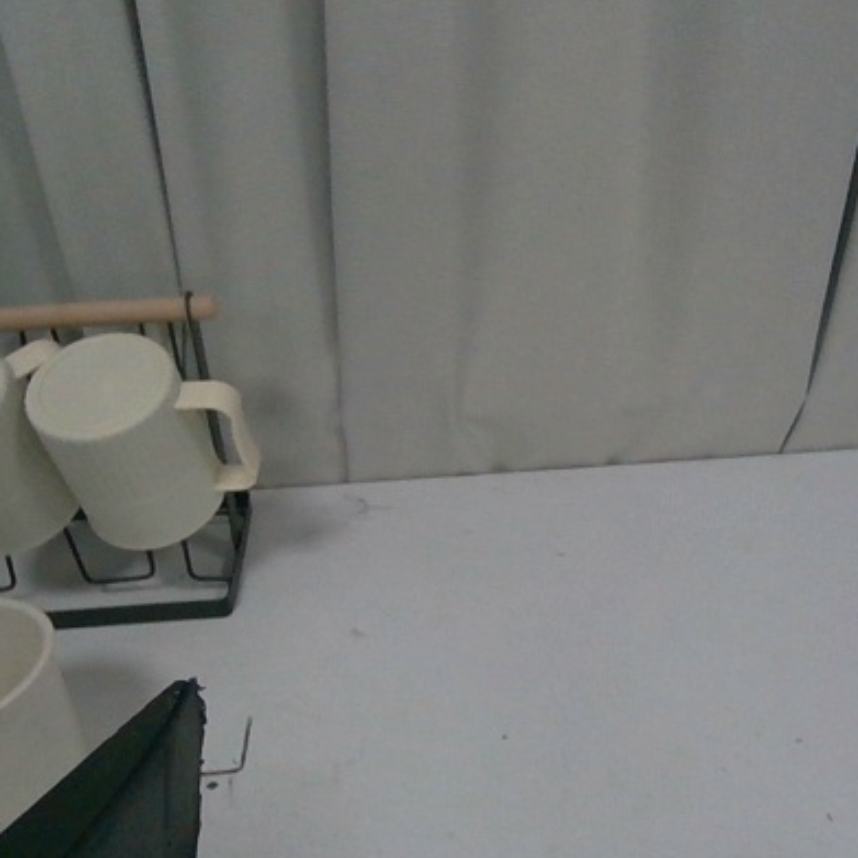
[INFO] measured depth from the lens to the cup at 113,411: 428 millimeters.
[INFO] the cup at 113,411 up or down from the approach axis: Down.
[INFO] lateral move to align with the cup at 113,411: Left: 176 millimeters.
